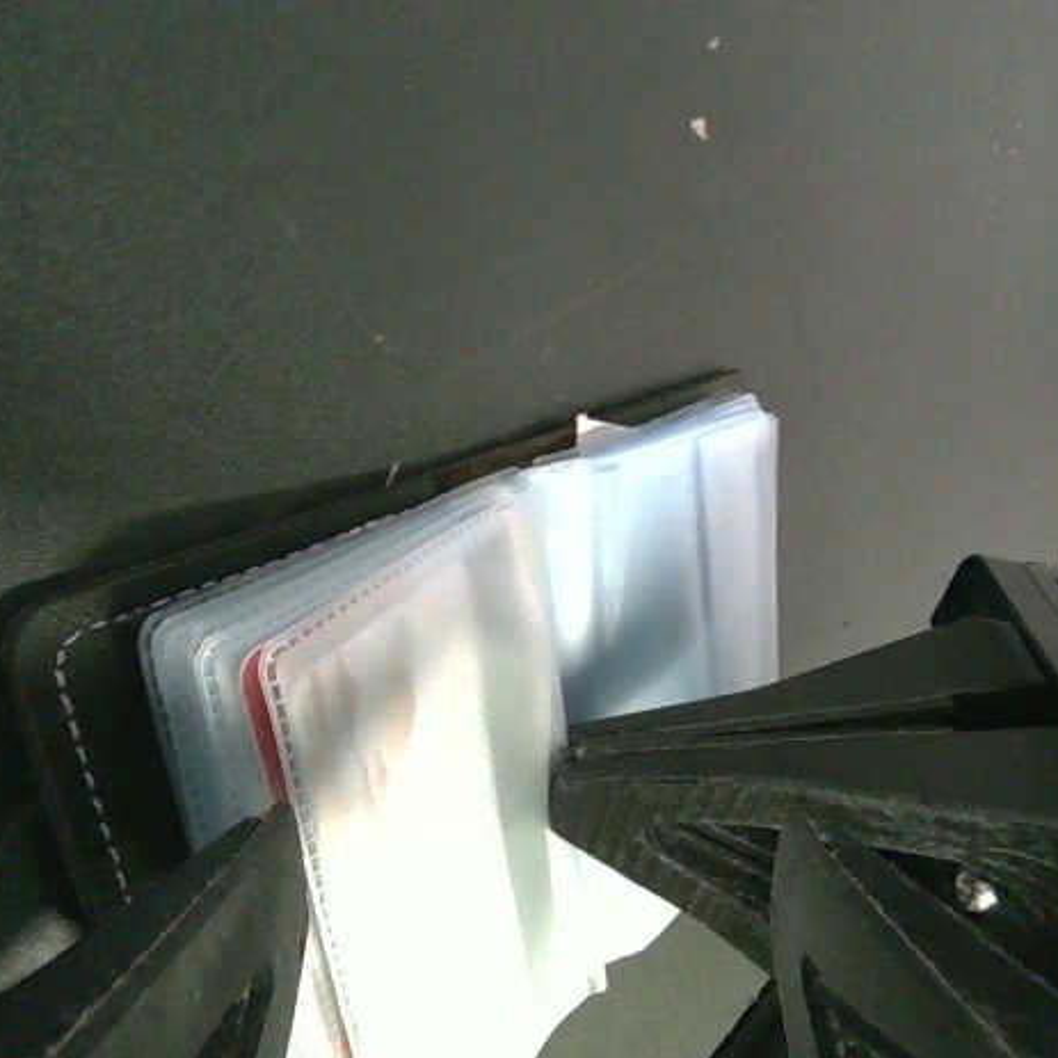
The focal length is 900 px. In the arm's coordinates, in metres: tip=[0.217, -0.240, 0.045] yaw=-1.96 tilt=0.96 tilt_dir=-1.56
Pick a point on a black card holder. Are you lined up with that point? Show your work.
Black card holder: at (67, 650)
Spot straight below the gripper: (391, 811)
Gap right in the image ≈ -0.030 m
Gap up in the image ≈ 0.024 m
Image right, in the arm's axes = (cos(yaw), sin(yaw)) = (cos(-1.96), sin(-1.96)) = (-0.379, -0.925)
Image up, in the arm's axes = (-sin(yaw), cos(yaw)) = (0.925, -0.379)
Move = gap right × image right + gap up × image up = -0.030 × (-0.379, -0.925) + 0.024 × (0.925, -0.379) = (0.034, 0.019) m
Goal = tip + move = (0.217, -0.240) + (0.034, 0.019) = (0.251, -0.221) m
Length of the move = √(0.034² + 0.019²) = 0.039 m
Lined up (within 0.02 m)? 0.039 ≥ 0.02, so no
